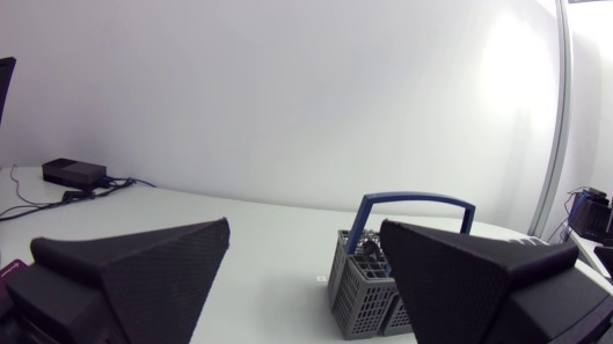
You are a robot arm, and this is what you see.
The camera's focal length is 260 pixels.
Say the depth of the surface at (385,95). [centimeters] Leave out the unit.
79.7

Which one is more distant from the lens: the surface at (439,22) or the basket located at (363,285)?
surface at (439,22)

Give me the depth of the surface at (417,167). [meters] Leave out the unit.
0.875

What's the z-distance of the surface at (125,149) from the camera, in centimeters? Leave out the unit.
73.4

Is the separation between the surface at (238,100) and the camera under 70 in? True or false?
true

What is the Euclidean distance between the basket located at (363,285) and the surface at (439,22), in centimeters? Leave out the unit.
91.3

